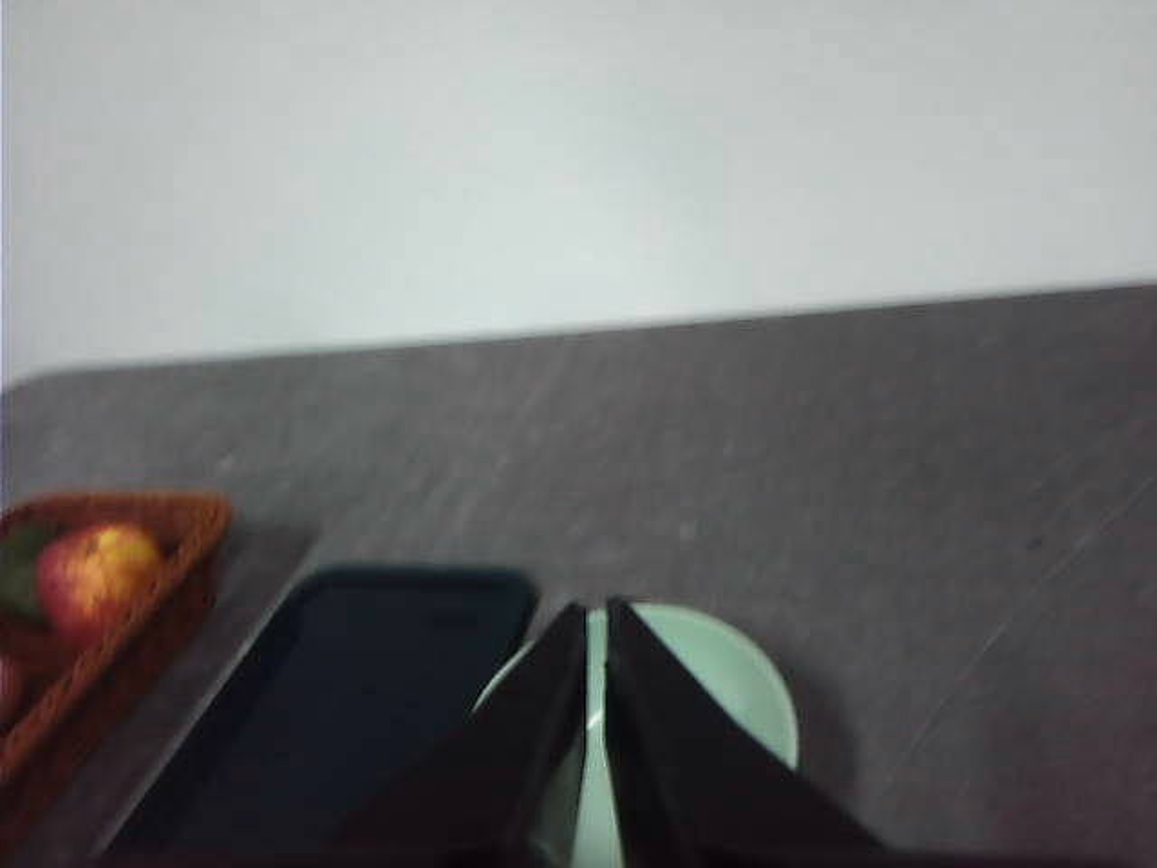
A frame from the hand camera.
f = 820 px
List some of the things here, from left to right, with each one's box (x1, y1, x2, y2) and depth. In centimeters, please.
- brown wicker basket: [0, 492, 230, 863], 40.5 cm
- green fruit: [0, 523, 56, 622], 53.0 cm
- red yellow apple: [0, 655, 25, 732], 46.3 cm
- red yellow apple: [36, 523, 163, 649], 46.7 cm
- light green plate: [479, 604, 797, 868], 35.8 cm

